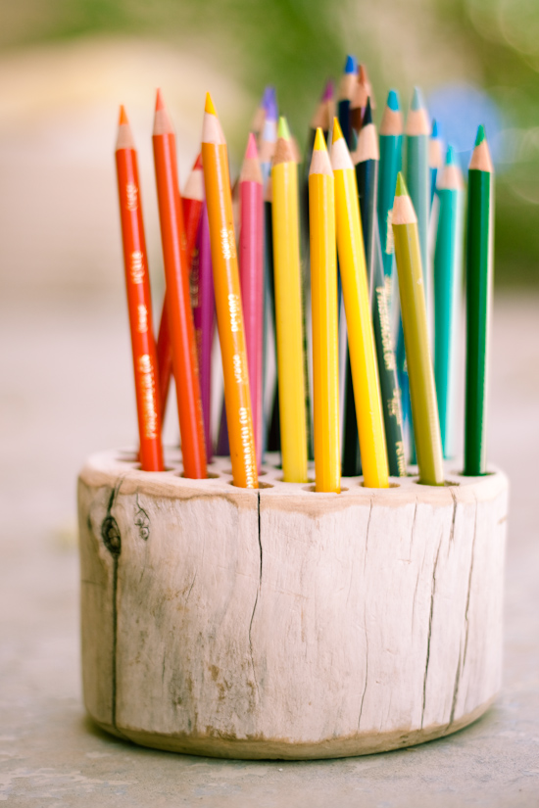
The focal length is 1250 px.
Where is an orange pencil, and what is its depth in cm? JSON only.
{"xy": [178, 296], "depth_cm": 38.5}
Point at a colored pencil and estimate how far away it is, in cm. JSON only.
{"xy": [228, 299], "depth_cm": 37.3}
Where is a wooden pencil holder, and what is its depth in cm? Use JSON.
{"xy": [287, 608], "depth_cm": 35.3}
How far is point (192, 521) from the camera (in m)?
0.36
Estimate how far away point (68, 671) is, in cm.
45.3
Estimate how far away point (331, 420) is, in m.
0.37
